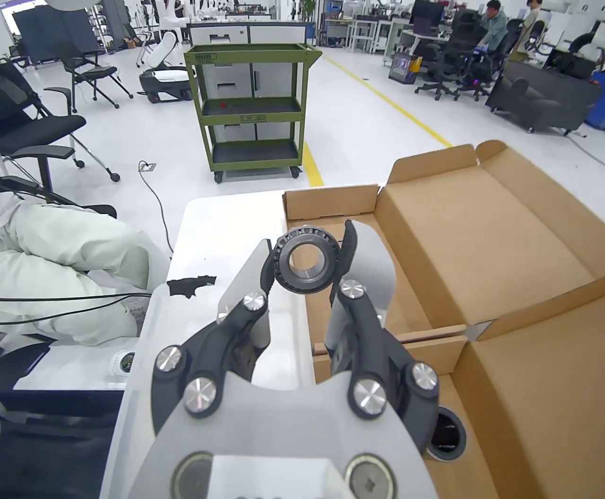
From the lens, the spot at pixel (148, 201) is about 1.43 m away.
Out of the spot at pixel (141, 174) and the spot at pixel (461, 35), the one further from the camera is the spot at pixel (461, 35).
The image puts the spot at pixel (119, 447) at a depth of 0.18 m.
